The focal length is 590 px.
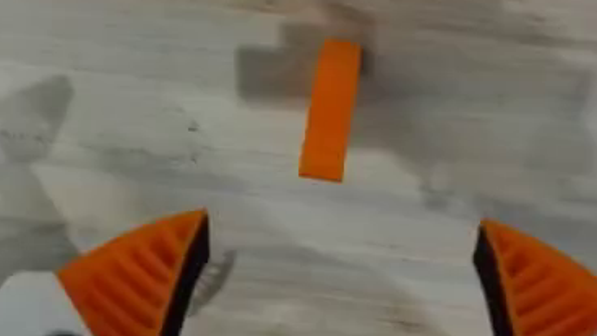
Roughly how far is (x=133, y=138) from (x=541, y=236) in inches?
10.02

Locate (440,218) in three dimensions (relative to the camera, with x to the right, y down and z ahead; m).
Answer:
(0.089, 0.032, 0.370)

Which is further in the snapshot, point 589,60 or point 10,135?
point 10,135

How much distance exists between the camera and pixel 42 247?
401 millimetres

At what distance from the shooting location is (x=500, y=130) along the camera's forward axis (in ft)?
1.103

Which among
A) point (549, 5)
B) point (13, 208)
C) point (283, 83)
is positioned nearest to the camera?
point (549, 5)

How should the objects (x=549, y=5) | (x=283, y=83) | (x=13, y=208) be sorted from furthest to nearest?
(x=13, y=208) > (x=283, y=83) > (x=549, y=5)

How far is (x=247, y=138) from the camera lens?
1.161 feet

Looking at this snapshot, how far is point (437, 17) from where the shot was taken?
31.2cm

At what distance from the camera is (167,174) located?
0.368m

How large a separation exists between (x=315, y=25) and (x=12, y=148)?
0.656ft

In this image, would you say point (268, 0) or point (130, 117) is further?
point (130, 117)

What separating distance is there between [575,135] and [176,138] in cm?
23.1

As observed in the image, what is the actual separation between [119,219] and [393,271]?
183 mm

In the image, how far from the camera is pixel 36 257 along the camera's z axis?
0.405 m

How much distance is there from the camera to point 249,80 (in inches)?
13.29

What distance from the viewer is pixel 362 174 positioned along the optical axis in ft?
1.186

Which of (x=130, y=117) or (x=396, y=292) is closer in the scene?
(x=130, y=117)

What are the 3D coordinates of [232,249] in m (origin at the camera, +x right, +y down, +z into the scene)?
(-0.043, 0.053, 0.390)

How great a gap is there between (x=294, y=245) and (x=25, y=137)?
0.583 ft

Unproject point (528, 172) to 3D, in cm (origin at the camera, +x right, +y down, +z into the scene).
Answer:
(13.6, 0.3, 34.7)

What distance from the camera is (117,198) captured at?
379 millimetres

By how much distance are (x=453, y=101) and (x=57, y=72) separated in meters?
0.225
